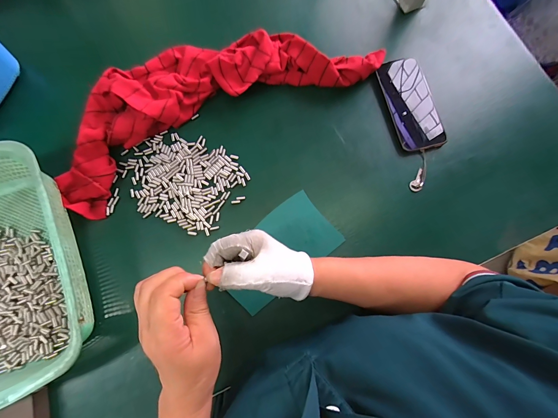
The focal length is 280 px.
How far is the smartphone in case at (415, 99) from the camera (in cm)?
44.8
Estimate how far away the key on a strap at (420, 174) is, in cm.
43.0
